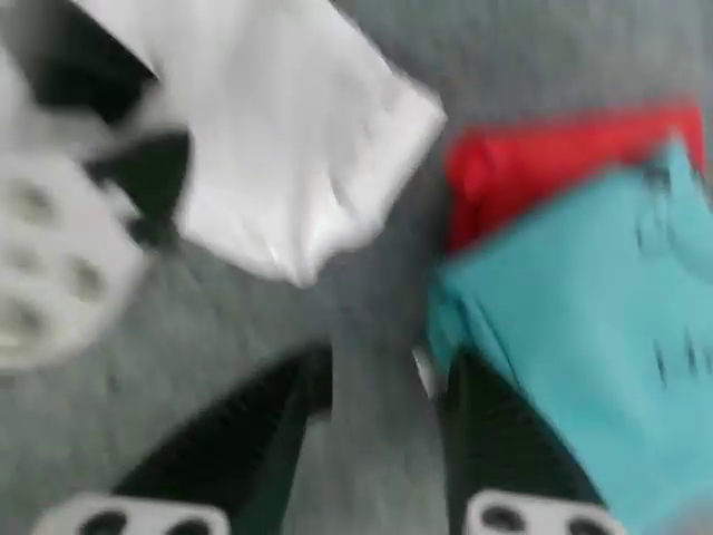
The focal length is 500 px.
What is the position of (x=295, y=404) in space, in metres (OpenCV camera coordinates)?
(-0.015, 0.029, 0.107)

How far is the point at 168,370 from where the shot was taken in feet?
0.724

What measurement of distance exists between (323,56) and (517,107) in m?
0.097

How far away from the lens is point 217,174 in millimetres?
215

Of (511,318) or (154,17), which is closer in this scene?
(511,318)

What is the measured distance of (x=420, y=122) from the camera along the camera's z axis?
0.234 metres

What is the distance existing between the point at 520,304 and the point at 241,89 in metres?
0.144

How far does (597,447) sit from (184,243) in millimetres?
184

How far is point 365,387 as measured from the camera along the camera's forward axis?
0.804 feet

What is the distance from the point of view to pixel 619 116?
248 mm

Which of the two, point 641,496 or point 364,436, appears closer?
point 641,496

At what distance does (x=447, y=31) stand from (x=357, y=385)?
17.1cm

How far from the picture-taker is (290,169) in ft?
0.730

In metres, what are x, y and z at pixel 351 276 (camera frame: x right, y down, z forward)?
(-0.008, 0.004, 0.236)

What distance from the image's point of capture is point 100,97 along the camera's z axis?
118 mm

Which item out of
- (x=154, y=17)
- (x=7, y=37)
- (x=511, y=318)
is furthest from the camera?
(x=154, y=17)

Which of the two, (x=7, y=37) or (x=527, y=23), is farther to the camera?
(x=527, y=23)

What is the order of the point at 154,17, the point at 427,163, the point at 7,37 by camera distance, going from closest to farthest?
the point at 7,37
the point at 154,17
the point at 427,163

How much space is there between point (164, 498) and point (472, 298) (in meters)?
0.120

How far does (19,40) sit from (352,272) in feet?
0.527

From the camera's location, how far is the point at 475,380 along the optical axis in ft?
0.370

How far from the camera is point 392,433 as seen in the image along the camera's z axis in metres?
0.252

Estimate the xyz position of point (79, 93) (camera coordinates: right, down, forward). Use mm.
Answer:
(-64, -39, 112)
